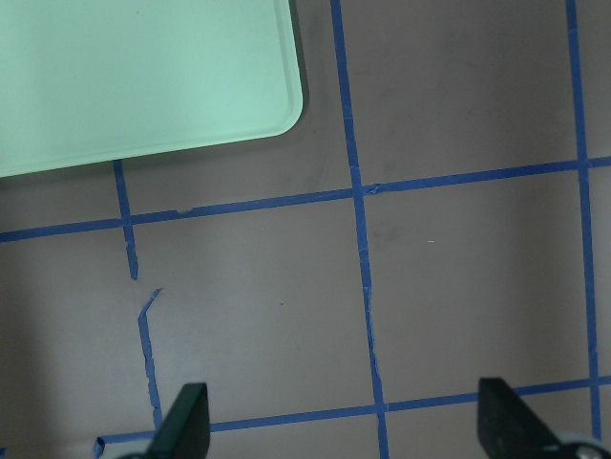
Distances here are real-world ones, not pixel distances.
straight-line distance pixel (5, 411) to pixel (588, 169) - 680 mm
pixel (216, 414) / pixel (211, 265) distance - 166 mm
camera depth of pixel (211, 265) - 470 mm
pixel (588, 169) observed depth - 460 mm
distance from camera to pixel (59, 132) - 450 mm
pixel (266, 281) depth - 472 mm
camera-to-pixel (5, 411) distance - 486 mm
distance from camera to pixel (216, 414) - 487 mm
